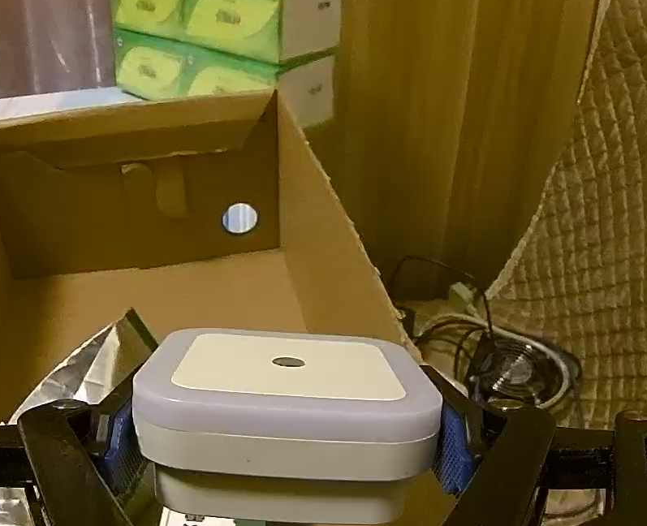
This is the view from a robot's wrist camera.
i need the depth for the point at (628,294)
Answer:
About 68 cm from the camera.
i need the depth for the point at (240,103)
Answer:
About 38 cm from the camera.
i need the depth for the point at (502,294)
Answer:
About 97 cm from the camera.
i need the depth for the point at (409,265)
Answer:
About 98 cm from the camera.
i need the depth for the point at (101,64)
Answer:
About 150 cm from the camera.
